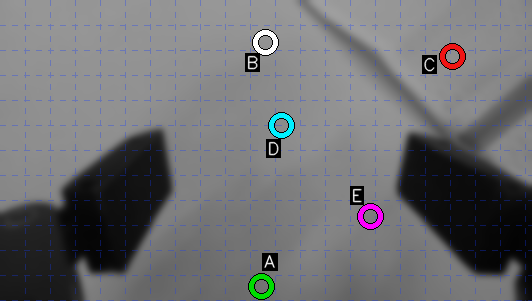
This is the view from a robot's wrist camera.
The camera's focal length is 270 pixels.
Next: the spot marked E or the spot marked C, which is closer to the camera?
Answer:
the spot marked E
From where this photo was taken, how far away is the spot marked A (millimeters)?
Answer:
120 mm
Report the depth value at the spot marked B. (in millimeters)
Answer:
175 mm
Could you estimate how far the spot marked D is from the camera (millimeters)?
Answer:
151 mm
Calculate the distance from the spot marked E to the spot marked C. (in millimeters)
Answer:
117 mm
